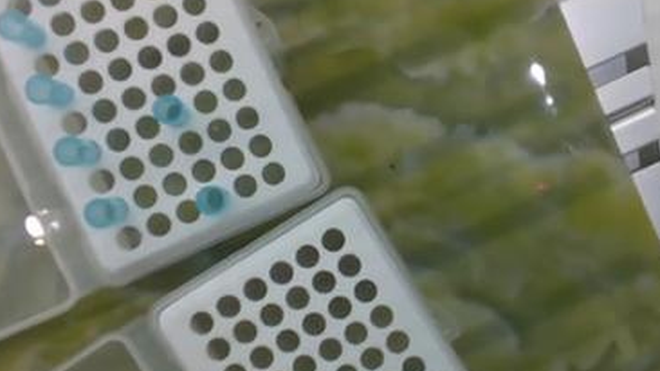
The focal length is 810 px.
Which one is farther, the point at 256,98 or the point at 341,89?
the point at 341,89

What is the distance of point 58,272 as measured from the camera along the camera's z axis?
0.337 m

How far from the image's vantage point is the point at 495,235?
0.341m

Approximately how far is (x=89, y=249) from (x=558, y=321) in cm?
19.1

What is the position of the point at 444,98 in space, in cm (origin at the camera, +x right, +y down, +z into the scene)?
(4.8, -3.7, 34.1)

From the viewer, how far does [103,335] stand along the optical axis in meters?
0.338

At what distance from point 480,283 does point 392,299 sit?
0.070m

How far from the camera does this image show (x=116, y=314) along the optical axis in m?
0.338

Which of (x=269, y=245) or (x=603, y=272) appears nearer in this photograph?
(x=269, y=245)

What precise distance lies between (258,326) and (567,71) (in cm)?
17.0

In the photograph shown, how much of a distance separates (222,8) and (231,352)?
0.387 ft

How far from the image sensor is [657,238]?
0.343m

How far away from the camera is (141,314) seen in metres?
0.338

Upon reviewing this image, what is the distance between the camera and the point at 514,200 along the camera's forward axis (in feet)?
1.120

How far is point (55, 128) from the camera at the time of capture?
0.923ft

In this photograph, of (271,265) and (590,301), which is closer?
(271,265)

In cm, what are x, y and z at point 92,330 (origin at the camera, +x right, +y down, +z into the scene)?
(-9.5, 5.8, 33.8)

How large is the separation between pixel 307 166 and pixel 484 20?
11.1 centimetres

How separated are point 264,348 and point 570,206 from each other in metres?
0.146

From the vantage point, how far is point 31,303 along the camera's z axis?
0.337m

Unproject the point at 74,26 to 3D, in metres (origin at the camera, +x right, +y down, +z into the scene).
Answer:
(-0.086, -0.054, 0.282)
